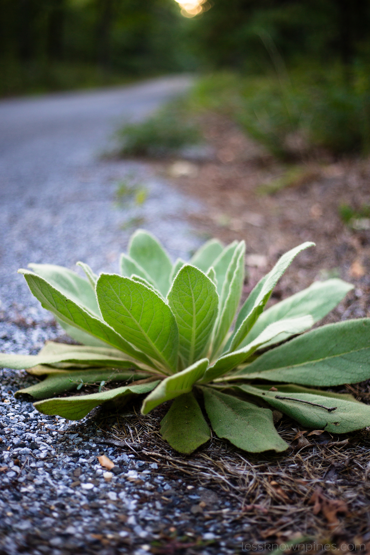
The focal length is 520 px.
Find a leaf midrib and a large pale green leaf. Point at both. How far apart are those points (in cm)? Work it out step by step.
Leaf midrib: pixel (142, 329), depth ≈ 51.0 cm
Large pale green leaf: pixel (78, 315), depth ≈ 52.8 cm
Offset across the image ≈ 6.7 cm
Depth offset = 52.8 - 51.0 = 1.8 cm
Distance = sqrt(offset across the image^2 + depth offset^2) = sqrt(6.7^2 + 1.8^2) = 6.9 cm
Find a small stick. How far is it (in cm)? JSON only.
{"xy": [307, 403], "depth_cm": 52.4}
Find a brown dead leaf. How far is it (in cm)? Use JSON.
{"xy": [328, 507], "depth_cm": 41.9}
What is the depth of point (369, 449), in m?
0.49
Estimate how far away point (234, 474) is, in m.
0.47
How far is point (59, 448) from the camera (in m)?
0.48
